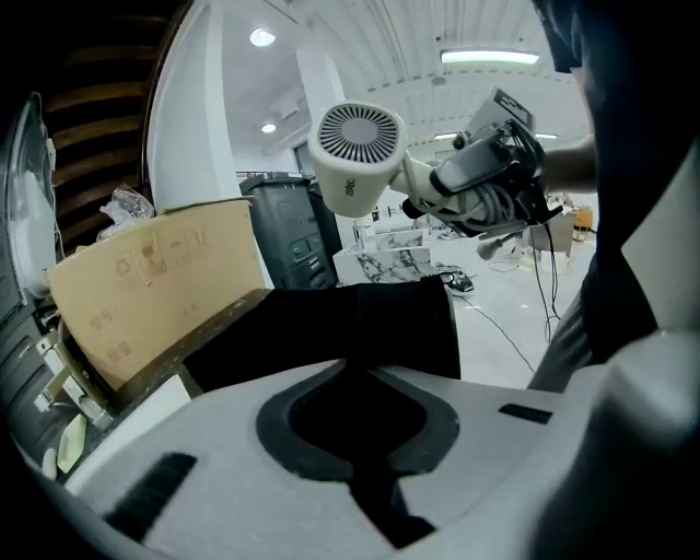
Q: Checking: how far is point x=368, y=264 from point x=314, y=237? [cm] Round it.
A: About 58 centimeters, straight-line.
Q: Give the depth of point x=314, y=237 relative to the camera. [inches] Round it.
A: The depth is 46 inches.
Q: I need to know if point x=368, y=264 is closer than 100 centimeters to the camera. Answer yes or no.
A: Yes
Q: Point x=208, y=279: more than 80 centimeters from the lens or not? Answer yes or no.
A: No
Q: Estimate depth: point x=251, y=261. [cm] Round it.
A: 45 centimeters from the camera.
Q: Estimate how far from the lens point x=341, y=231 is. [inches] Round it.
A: 52 inches or so.
